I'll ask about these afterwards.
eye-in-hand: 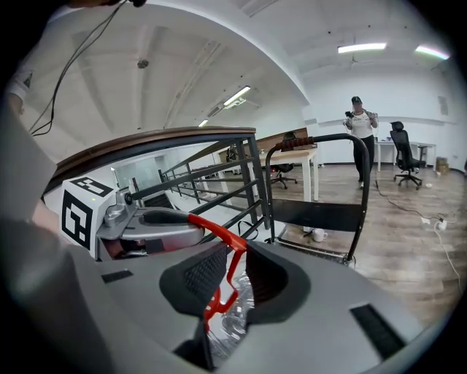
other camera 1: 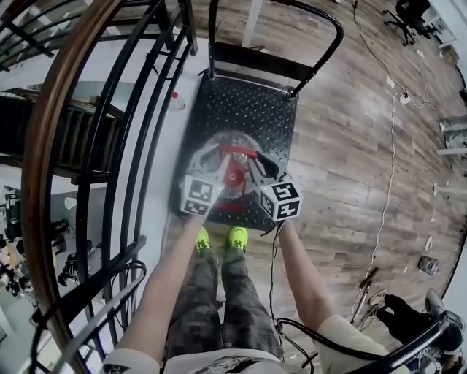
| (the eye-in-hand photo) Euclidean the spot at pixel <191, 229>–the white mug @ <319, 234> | 3.5 feet |
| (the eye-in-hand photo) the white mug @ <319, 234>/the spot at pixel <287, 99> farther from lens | The spot at pixel <287, 99> |
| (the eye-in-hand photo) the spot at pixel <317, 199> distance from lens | 4.6 feet |
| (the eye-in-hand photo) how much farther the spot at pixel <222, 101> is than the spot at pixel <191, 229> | 12.9 feet |
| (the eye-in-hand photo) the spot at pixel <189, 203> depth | 8.5 feet |
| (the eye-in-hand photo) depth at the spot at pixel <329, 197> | 4.6 feet |
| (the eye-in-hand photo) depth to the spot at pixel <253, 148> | 2.7 feet |
